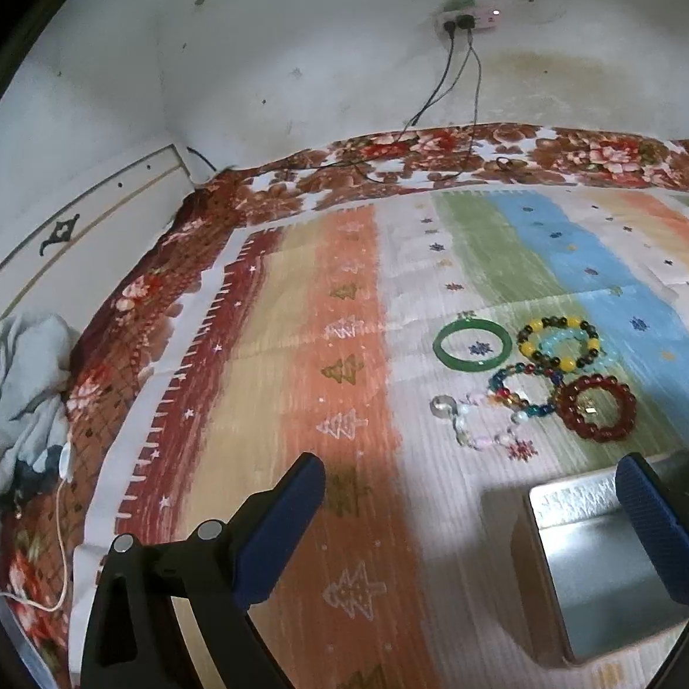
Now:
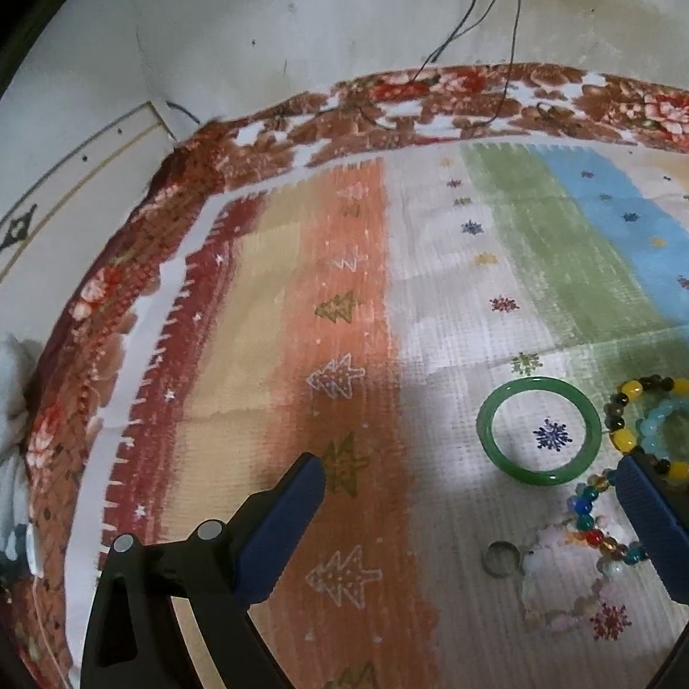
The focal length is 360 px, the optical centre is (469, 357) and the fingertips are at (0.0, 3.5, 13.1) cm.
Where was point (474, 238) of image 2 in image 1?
[437, 252]
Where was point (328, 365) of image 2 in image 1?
[339, 321]
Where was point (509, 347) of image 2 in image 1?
[456, 308]
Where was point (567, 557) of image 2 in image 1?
[489, 412]
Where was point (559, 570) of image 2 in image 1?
[483, 417]
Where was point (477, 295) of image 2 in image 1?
[437, 282]
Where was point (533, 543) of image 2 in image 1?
[465, 402]
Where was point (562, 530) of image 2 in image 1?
[485, 395]
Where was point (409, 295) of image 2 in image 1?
[392, 283]
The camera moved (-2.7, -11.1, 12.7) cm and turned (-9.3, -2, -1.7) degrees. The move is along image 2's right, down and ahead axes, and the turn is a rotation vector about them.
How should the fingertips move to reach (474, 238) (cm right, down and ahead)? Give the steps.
Same point in image 1: (437, 252)
Lens distortion: small
Corrected for the turn = (437, 252) rotated by (9.3, 2, 1.7) degrees = (452, 184)
Disparity in y = 184 - 238 = -54 px
Pixels from centre = 184 - 357 = -173 px
Depth = (focal length * move down - pixels from centre * move ahead) / disparity = (360 * (-11.1) - (-173) * 12.7) / (-54) = (-3996 - (-2197.1)) / (-54) = -1798.9 / (-54) = 33.3 cm
Right of the camera ~ 0.4 cm
Down from the camera ~ -11.5 cm
From the fingertips = (right, down, depth) - fingertips = (0.4, -11.5, 33.3) - (0.0, 3.5, 13.1) = (0.4, -15.0, 20.2) cm
If I closed now, would that point be between the fingertips? no
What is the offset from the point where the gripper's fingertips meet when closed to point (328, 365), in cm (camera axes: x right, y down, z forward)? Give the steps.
Same point in image 1: (339, 321)
Lens distortion: small
Corrected for the turn = (339, 321) rotated by (9.3, 2, 1.7) degrees = (351, 257)
Disparity in y = 257 - 365 = -108 px
Pixels from centre = 257 - 357 = -100 px
Depth = (focal length * move down - pixels from centre * move ahead) / disparity = (360 * (-11.1) - (-100) * 12.7) / (-108) = (-3996 - (-1270)) / (-108) = -2726 / (-108) = 25.2 cm
Right of the camera ~ -10.5 cm
Down from the camera ~ 0.6 cm
From the fingertips = (right, down, depth) - fingertips = (-10.5, 0.6, 25.2) - (0.0, 3.5, 13.1) = (-10.5, -2.9, 12.1) cm
If I closed now, would that point be between the fingertips? no
